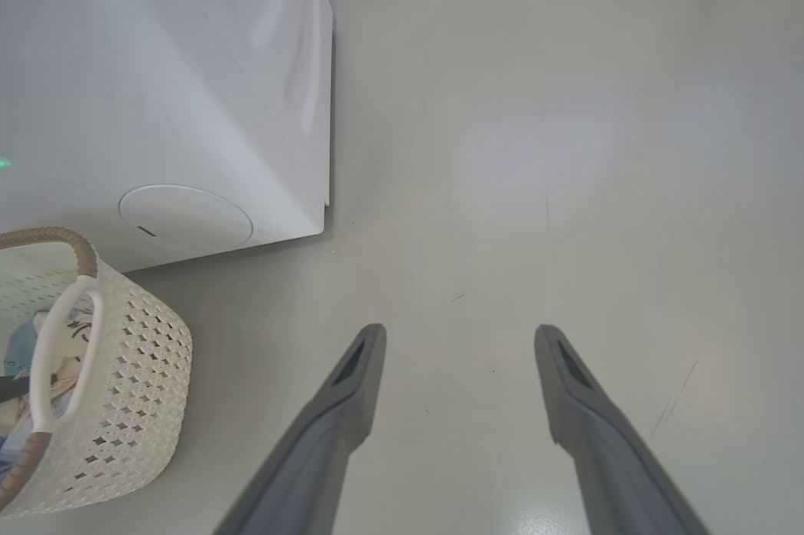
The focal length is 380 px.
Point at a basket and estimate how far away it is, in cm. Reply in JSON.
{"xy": [96, 453], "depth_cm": 24.9}
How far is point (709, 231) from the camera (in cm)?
34.7
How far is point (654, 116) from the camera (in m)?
0.417
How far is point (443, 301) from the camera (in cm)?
35.4
